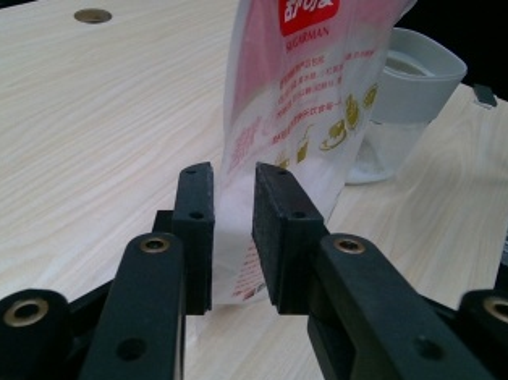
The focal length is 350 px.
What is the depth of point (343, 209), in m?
0.279
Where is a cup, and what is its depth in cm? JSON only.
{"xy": [426, 92], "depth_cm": 22.8}
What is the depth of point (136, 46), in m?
0.425
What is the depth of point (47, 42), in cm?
40.6
